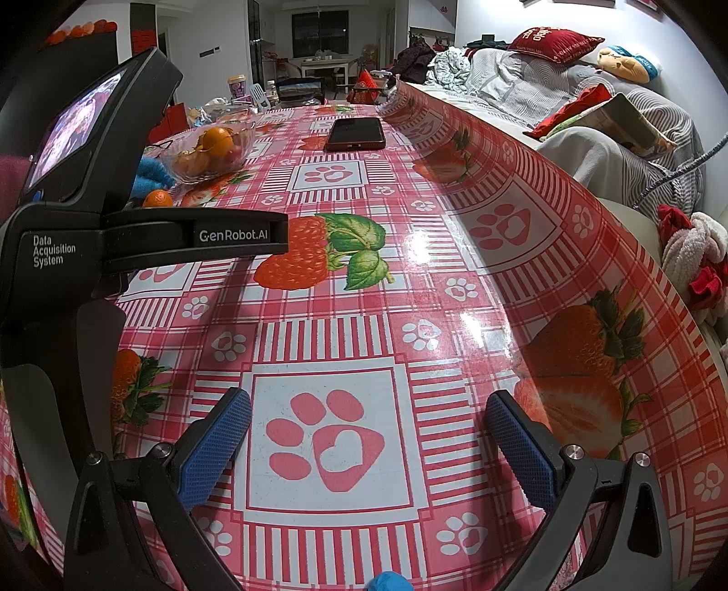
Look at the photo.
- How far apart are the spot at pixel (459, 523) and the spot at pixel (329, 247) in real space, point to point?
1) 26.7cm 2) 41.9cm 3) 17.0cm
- 3) 17.0cm
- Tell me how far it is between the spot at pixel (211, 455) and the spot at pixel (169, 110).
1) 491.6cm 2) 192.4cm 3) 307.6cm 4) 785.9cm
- 3) 307.6cm
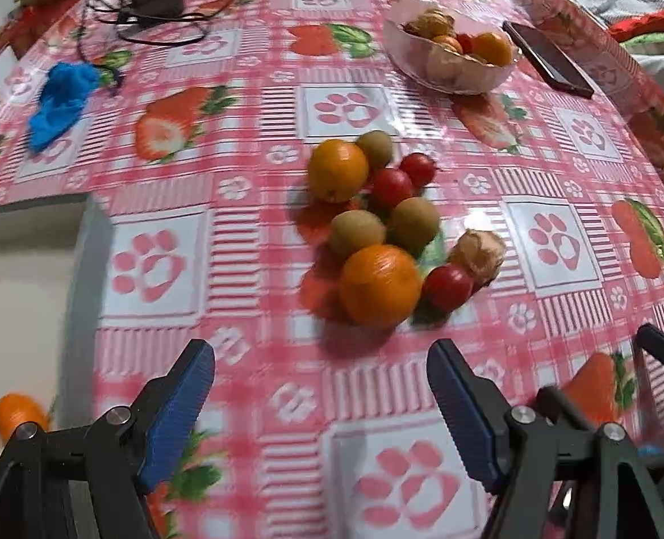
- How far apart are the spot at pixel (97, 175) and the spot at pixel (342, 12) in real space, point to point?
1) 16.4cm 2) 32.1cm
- 2) 32.1cm
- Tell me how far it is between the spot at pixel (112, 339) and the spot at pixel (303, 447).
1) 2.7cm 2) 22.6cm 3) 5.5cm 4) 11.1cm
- 4) 11.1cm
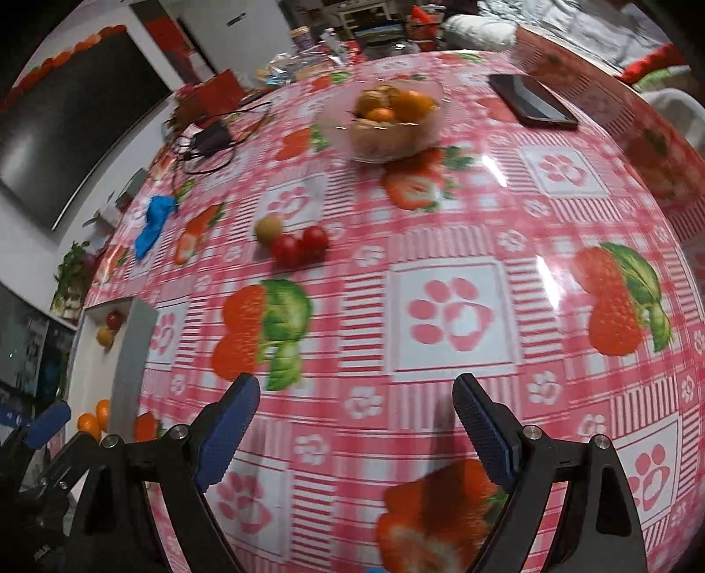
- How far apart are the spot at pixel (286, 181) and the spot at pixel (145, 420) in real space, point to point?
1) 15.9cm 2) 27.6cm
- 2) 27.6cm
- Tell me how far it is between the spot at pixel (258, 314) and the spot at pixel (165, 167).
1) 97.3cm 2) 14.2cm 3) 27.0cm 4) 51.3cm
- 4) 51.3cm
